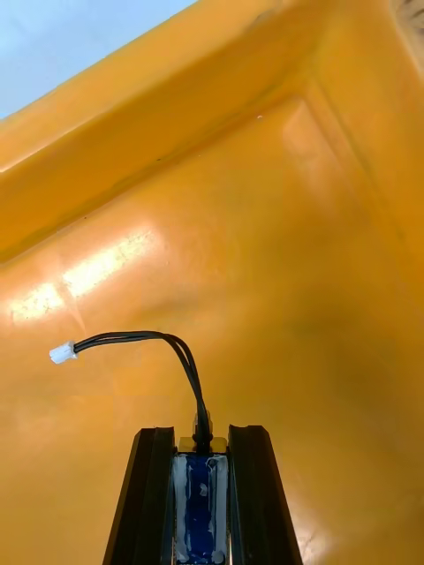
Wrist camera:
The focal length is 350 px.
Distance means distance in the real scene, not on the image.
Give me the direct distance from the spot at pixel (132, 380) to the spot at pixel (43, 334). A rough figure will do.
Approximately 51 millimetres.
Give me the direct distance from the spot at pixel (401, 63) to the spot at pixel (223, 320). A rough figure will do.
Approximately 122 millimetres.
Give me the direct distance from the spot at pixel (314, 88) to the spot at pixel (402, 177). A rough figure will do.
Approximately 58 millimetres.
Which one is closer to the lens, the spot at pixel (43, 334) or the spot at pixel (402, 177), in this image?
The spot at pixel (402, 177) is in front.
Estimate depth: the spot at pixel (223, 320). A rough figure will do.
I'd say 173 millimetres.
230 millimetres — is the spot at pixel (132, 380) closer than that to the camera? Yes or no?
Yes.
